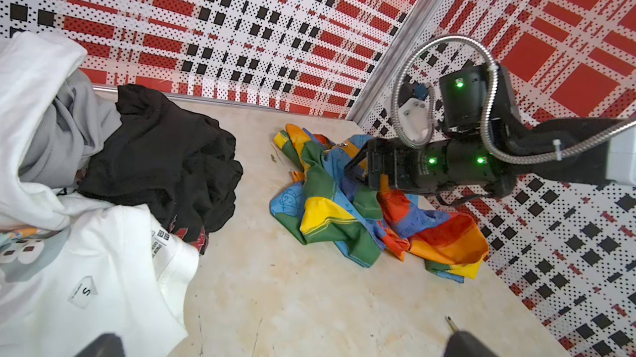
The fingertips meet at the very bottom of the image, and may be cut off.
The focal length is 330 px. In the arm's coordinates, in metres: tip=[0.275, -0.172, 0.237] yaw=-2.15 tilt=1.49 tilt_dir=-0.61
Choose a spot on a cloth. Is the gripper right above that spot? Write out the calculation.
Cloth: pixel (21, 271)
Spot straight below the gripper: below the image
Offset right in the image ~ -0.129 m
Offset up in the image ~ 0.107 m
Image right, in the arm's axes = (cos(yaw), sin(yaw)) = (cos(-2.15), sin(-2.15)) = (-0.547, -0.837)
Image up, in the arm's axes = (-sin(yaw), cos(yaw)) = (0.837, -0.547)
Move = offset right * image right + offset up * image up = -0.129 * (-0.547, -0.837) + 0.107 * (0.837, -0.547) = (0.160, 0.049) m
New position = tip + move = (0.275, -0.172) + (0.160, 0.049) = (0.435, -0.123) m
Distance to move = sqrt(0.160**2 + 0.049**2) = 0.167 m
Lined up (within 0.02 m)? 0.167 >= 0.02, so no
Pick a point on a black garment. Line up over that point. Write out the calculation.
Black garment: pixel (166, 164)
Spot straight below the gripper: below the image
Offset right in the image ~ -0.069 m
Offset up in the image ~ 0.218 m
Image right, in the arm's axes = (cos(yaw), sin(yaw)) = (cos(-2.15), sin(-2.15)) = (-0.547, -0.837)
Image up, in the arm's axes = (-sin(yaw), cos(yaw)) = (0.837, -0.547)
Move = offset right * image right + offset up * image up = -0.069 * (-0.547, -0.837) + 0.218 * (0.837, -0.547) = (0.220, -0.061) m
New position = tip + move = (0.275, -0.172) + (0.220, -0.061) = (0.495, -0.233) m
Distance to move = sqrt(0.220**2 + (-0.061)**2) = 0.228 m
Lined up before the move (within 0.02 m)? 0.228 >= 0.02, so no
